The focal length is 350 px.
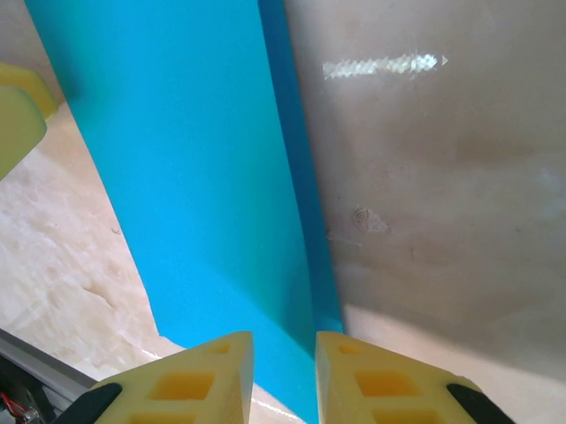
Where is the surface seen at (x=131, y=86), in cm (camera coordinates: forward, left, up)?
(11.3, 5.0, 4.2)

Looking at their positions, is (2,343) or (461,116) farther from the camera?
(2,343)

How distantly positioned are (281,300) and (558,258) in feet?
0.246

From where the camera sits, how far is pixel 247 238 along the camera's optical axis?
11.3 centimetres

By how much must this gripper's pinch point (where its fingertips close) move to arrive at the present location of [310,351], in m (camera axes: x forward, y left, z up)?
(0.023, -0.009, -0.010)

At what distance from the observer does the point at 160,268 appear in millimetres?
145

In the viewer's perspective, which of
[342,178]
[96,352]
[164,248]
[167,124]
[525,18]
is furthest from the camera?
[96,352]

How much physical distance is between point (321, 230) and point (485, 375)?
0.058 meters

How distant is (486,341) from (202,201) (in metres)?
0.092

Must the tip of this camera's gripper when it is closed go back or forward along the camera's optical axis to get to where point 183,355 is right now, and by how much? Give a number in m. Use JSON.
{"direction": "back", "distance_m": 0.018}

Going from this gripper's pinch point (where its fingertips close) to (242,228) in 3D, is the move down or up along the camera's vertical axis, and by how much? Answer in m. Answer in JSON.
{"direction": "up", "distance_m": 0.031}

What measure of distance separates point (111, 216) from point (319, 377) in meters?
0.113

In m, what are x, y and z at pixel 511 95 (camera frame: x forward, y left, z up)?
(0.066, -0.044, 0.023)

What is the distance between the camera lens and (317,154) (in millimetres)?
91

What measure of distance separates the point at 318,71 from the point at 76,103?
9.9 centimetres

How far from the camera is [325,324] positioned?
109 mm

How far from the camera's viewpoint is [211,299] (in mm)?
135

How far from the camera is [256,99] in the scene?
9.1 cm

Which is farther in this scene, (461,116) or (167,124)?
(167,124)

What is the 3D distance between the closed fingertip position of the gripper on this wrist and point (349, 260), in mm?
30

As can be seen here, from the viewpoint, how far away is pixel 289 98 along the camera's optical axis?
0.087 m

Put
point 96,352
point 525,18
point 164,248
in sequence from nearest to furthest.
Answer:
point 525,18 < point 164,248 < point 96,352

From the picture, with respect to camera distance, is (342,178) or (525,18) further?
(342,178)

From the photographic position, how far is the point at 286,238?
0.104 m

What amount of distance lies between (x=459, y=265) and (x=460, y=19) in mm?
54

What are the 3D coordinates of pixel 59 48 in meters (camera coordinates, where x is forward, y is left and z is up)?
(0.122, 0.079, 0.060)

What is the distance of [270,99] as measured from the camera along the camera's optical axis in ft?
0.291
